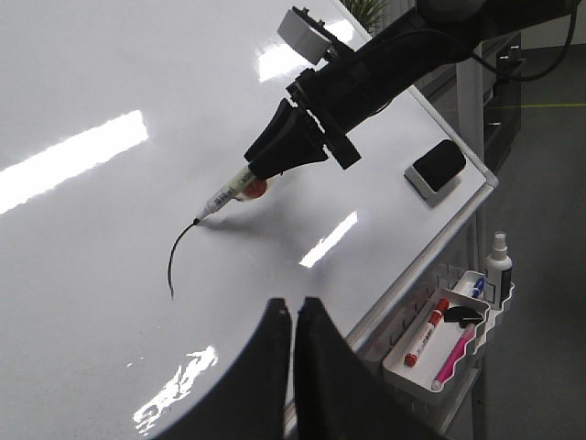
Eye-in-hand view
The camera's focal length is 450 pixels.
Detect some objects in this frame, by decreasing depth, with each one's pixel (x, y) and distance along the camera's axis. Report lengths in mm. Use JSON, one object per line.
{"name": "blue marker", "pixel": [477, 289], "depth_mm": 794}
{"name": "white plastic bottle", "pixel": [498, 264], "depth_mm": 706}
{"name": "black plastic object", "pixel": [463, 315], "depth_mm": 699}
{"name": "red marker", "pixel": [423, 337], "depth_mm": 661}
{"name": "pink marker", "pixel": [458, 351], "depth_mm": 628}
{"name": "white tray", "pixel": [416, 381], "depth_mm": 591}

